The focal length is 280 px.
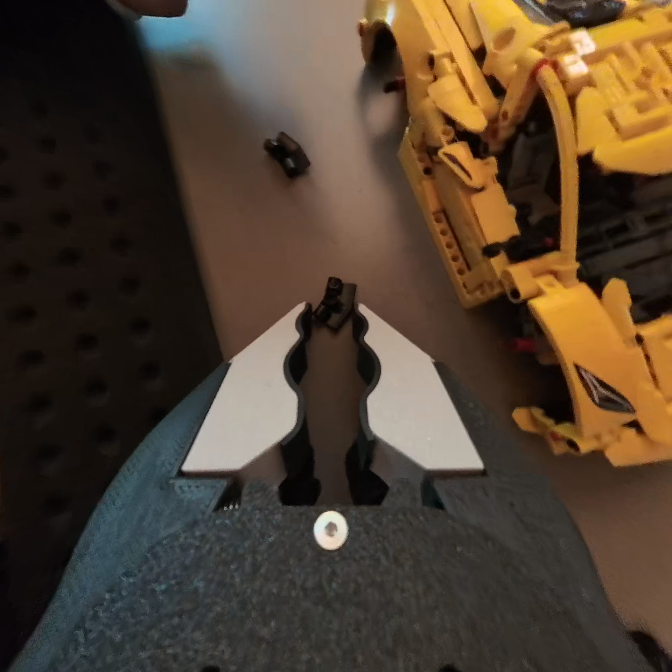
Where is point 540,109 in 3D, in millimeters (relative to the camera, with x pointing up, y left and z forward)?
(95, -85, 118)

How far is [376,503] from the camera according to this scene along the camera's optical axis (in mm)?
139

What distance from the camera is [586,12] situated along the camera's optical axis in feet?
0.356

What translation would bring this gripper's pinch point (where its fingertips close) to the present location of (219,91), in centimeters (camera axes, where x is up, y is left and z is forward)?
(13.7, 7.1, 2.3)

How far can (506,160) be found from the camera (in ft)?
0.452

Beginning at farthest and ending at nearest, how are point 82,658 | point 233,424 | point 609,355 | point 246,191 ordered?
1. point 246,191
2. point 609,355
3. point 233,424
4. point 82,658

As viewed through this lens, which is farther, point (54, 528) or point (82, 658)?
point (54, 528)

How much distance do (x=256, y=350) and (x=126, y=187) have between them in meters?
0.120

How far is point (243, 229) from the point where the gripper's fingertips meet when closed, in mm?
70

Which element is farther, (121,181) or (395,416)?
(121,181)

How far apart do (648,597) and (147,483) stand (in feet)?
0.735

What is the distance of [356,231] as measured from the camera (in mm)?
163

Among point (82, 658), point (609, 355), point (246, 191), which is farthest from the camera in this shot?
point (246, 191)

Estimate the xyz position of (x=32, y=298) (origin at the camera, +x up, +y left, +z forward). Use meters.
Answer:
(0.017, 0.140, 0.131)

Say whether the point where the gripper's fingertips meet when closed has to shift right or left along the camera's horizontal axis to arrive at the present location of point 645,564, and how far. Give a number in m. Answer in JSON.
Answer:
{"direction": "right", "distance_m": 0.151}

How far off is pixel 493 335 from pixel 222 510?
151mm

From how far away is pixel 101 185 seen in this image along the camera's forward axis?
141mm

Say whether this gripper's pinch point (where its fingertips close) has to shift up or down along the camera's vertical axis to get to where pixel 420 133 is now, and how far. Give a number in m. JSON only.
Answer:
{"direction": "up", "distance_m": 0.087}

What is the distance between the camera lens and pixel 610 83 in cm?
10.0

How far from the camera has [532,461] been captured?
0.145m

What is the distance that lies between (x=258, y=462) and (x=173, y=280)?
0.113m

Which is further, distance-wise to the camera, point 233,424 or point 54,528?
point 54,528

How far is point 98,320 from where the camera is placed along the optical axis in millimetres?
130

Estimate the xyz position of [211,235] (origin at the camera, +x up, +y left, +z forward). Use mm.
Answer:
(57, 70, 160)

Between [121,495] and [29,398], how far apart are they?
4.36 inches

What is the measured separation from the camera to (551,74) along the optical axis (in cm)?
10.1

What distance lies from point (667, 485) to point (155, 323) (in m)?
0.266
